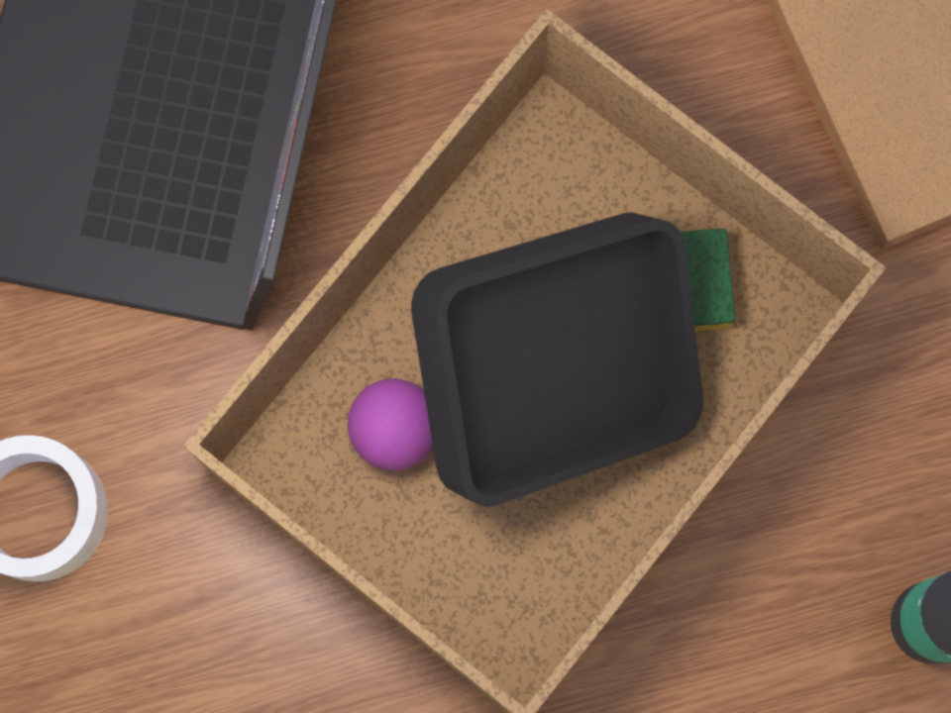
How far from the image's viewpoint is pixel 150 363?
5.365ft

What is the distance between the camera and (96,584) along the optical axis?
1.607 m

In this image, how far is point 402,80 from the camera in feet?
5.486

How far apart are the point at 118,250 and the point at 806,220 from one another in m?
0.509

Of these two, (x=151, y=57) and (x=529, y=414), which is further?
(x=151, y=57)

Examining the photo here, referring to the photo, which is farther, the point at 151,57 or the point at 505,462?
the point at 151,57

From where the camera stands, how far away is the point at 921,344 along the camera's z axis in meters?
1.634

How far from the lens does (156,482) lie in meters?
1.620

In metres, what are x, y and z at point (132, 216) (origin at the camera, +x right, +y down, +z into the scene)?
(-0.256, -0.105, 1.642)

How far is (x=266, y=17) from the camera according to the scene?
5.472ft

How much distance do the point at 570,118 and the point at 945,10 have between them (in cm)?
29.2

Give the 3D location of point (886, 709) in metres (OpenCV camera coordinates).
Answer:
(0.297, 0.255, 1.588)

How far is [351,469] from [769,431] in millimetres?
310

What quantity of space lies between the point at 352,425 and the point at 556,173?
0.253 meters

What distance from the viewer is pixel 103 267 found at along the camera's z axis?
1.636 metres

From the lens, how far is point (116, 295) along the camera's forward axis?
1.632 meters
